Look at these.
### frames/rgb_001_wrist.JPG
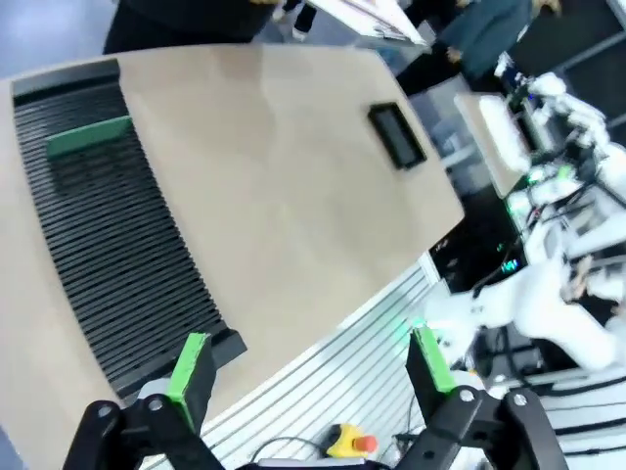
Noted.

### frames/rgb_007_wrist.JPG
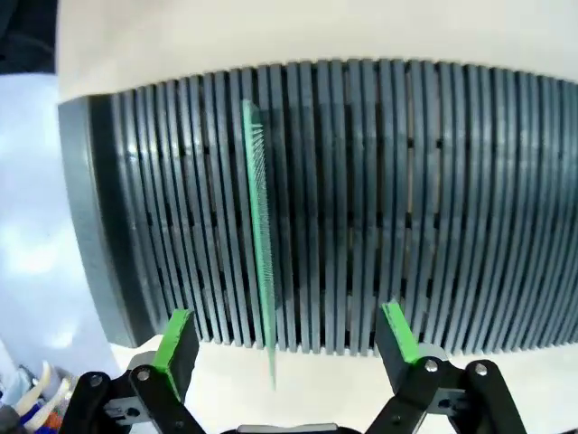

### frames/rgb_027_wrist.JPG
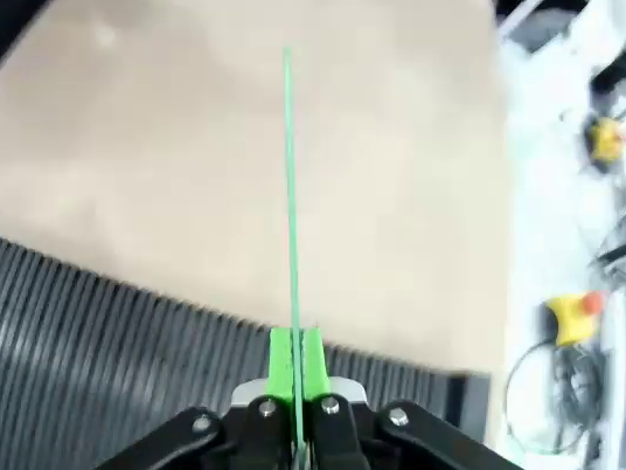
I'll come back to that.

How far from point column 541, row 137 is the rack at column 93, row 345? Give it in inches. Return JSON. {"estimate_in": 35.7}
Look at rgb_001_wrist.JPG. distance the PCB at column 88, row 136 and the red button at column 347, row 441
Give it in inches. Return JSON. {"estimate_in": 28.0}
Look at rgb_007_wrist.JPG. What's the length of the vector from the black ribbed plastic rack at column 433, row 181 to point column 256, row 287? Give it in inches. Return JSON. {"estimate_in": 4.7}
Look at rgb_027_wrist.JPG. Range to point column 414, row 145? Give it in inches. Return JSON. {"estimate_in": 18.1}
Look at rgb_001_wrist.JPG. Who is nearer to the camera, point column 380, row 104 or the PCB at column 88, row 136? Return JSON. {"estimate": "PCB at column 88, row 136"}
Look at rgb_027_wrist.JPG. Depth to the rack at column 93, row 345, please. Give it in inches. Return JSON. {"estimate_in": 10.3}
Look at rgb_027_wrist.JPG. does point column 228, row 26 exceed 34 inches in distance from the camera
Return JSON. {"estimate": false}
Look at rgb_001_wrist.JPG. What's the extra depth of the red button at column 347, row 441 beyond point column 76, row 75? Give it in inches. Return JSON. {"estimate_in": 10.2}
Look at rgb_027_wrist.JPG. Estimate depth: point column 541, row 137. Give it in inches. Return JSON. {"estimate_in": 32.3}
